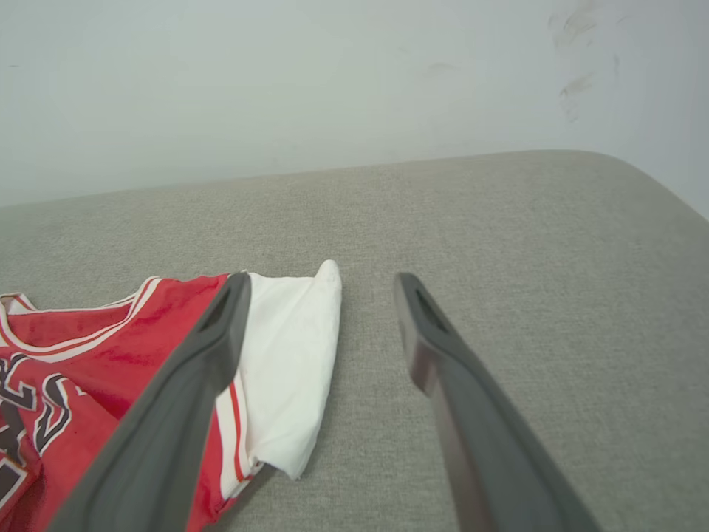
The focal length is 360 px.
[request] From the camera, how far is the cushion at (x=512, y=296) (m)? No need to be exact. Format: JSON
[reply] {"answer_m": 0.27}
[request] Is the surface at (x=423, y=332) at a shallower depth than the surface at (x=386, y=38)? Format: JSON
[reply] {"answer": true}
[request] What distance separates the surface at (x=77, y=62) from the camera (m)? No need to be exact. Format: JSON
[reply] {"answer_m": 0.49}
